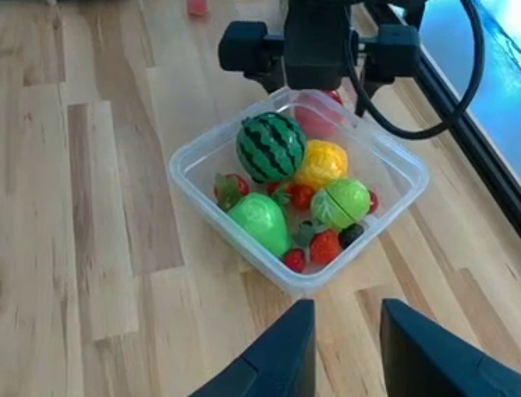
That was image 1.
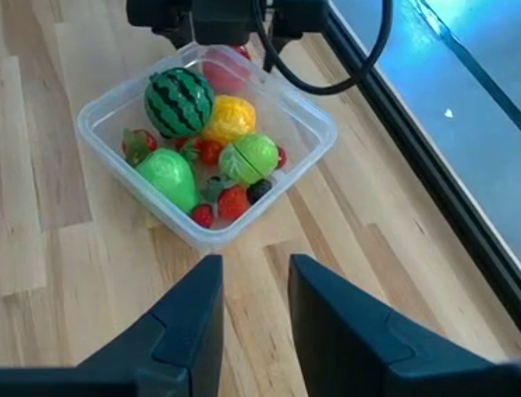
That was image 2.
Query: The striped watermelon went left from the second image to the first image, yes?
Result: No.
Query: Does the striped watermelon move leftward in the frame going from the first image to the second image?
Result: Yes.
